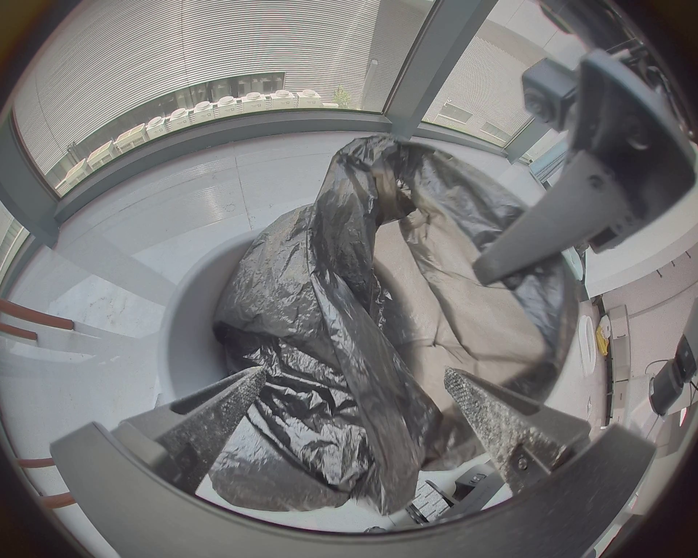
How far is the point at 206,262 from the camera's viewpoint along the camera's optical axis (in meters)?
0.133

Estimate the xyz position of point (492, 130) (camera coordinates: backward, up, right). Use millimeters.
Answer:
(-949, 1109, 1067)

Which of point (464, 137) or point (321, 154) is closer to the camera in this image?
point (321, 154)

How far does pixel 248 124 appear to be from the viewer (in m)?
0.447

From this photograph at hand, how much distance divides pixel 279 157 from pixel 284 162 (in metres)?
0.032

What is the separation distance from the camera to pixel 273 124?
0.482 meters

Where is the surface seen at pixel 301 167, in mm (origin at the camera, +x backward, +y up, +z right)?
(-503, 334, -139)

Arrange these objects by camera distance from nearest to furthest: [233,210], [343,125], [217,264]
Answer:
[217,264]
[233,210]
[343,125]

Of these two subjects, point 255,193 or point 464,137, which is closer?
point 255,193

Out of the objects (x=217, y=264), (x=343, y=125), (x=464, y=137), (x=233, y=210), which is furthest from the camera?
(x=464, y=137)

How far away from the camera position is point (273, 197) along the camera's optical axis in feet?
1.459

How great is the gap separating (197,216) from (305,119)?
0.471 m

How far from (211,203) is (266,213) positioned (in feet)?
0.495

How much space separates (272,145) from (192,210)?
325 millimetres

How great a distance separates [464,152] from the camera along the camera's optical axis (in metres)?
0.900

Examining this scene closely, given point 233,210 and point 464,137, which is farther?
point 464,137

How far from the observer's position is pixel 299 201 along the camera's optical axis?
0.462 m

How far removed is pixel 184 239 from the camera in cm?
34.7

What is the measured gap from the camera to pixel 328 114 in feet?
1.838

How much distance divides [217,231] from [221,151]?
12.31 inches

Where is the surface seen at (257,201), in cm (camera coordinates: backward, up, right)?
(-42.9, 19.7, -22.9)

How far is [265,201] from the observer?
1.427ft

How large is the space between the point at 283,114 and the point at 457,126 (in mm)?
1027
